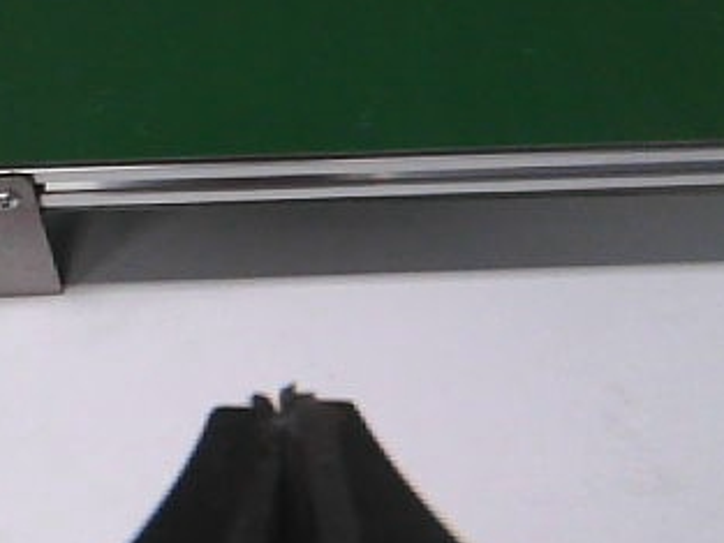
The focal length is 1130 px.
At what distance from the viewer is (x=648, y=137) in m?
0.345

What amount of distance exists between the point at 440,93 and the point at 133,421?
5.59 inches

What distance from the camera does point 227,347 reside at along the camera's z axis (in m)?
0.377

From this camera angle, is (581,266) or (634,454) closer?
(634,454)

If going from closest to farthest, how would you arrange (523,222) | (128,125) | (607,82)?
1. (128,125)
2. (607,82)
3. (523,222)

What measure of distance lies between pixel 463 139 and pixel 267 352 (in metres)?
0.098

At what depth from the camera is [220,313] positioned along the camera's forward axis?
0.384 m

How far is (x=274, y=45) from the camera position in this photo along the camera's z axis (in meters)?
0.354

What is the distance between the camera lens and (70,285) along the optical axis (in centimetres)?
38.3

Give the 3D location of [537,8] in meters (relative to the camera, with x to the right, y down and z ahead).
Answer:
(0.057, -0.085, 0.369)

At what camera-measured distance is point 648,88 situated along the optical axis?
354 millimetres

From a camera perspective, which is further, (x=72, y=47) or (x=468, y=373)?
(x=468, y=373)

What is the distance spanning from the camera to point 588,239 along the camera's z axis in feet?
1.344

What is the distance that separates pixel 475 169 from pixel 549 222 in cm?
7.8

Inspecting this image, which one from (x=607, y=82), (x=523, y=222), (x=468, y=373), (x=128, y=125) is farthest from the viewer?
(x=523, y=222)

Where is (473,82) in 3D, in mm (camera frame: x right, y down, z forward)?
(34, -59, 352)

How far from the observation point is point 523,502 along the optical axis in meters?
0.360

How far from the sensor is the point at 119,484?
1.151 ft

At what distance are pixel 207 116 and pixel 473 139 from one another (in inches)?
3.15

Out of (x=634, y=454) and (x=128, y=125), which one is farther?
(x=634, y=454)

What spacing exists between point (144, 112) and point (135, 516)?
0.123 meters

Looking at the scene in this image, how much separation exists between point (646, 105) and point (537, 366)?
0.092 metres

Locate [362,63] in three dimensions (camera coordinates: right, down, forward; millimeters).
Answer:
(0, -65, 353)
